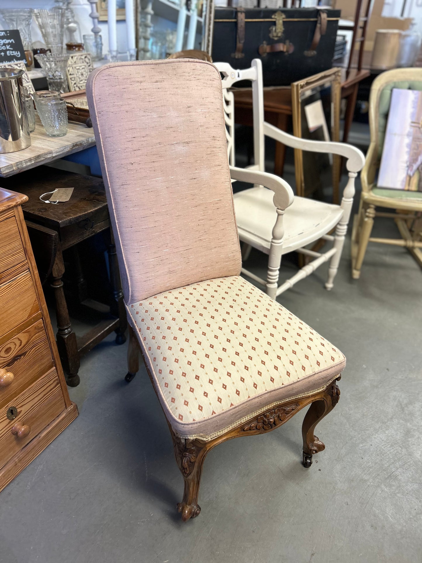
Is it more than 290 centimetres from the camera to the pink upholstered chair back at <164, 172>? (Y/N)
N
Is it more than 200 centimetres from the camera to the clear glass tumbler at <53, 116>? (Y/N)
N
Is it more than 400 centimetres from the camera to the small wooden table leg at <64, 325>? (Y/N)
N
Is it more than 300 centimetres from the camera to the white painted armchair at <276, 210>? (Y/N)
N
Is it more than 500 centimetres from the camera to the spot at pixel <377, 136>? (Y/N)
N
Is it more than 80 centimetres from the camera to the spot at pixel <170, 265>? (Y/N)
Y
